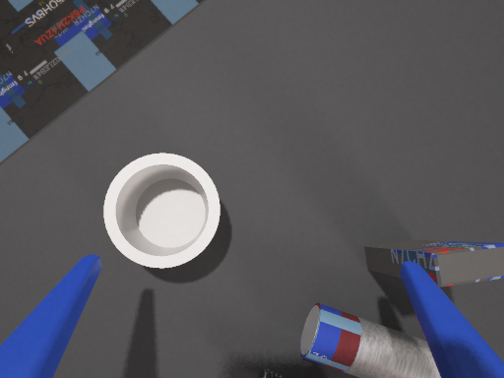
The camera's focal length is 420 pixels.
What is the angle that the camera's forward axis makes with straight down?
7°
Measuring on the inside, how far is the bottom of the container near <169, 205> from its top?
2.3 centimeters
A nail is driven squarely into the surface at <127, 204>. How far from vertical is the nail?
84°
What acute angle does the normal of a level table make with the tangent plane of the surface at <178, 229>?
90°
